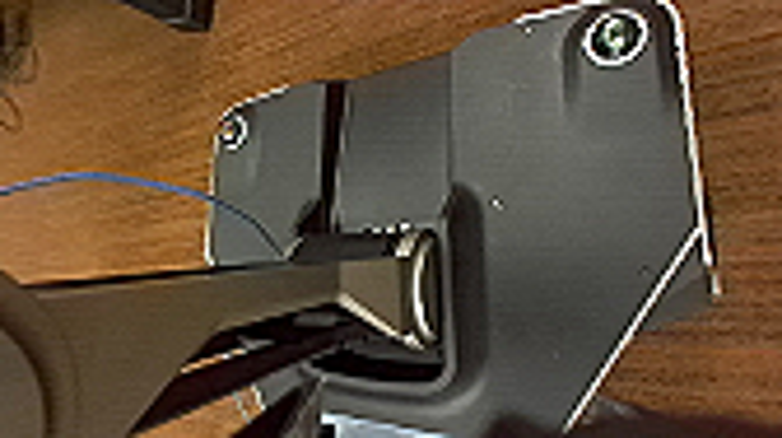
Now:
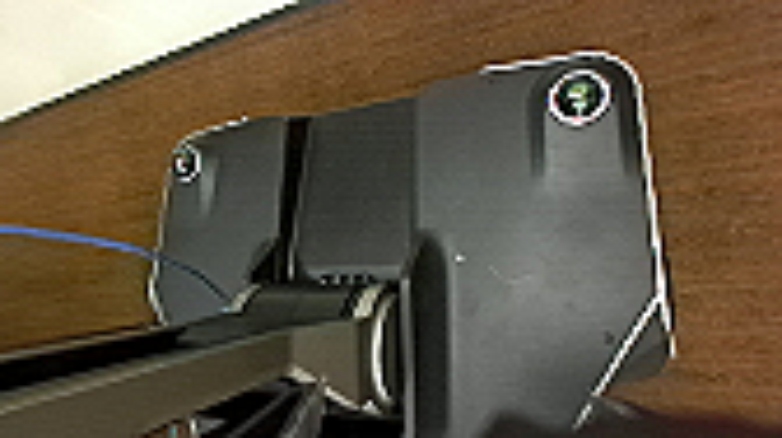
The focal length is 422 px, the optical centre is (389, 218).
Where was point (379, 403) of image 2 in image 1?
[421, 336]
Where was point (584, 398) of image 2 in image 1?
[621, 331]
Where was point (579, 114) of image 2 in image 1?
[616, 54]
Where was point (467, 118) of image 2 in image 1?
[501, 68]
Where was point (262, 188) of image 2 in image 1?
[305, 150]
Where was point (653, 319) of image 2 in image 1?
[691, 254]
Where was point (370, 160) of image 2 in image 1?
[406, 118]
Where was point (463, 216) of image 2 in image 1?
[498, 163]
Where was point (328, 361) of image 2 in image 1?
[372, 291]
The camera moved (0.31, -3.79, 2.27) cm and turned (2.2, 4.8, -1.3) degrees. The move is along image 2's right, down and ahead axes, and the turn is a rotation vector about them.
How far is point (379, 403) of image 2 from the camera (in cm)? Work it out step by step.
In image 1: (421, 336)
Lens distortion: small
Without the rotation = (421, 336) rotated by (-2.2, -4.8, 1.3) degrees = (383, 354)
Disparity in y = 354 − 403 = -49 px
Pixels from centre = 354 − 218 = 136 px
Depth = (focal length × move down − pixels from centre × move ahead) / disparity = (422 × (-3.79) − 136 × 2.27) / (-49) = (-1599.38 − 308.72) / (-49) = -1908.1 / (-49) = 38.9 cm
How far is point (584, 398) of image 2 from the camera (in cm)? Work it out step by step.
In image 1: (621, 331)
Lens distortion: small
Without the rotation = (621, 331) rotated by (-2.2, -4.8, 1.3) degrees = (576, 348)
Disparity in y = 348 − 398 = -50 px
Pixels from centre = 348 − 218 = 130 px
Depth = (focal length × move down − pixels from centre × move ahead) / disparity = (422 × (-3.79) − 130 × 2.27) / (-50) = (-1599.38 − 295.1) / (-50) = -1894.48 / (-50) = 37.9 cm
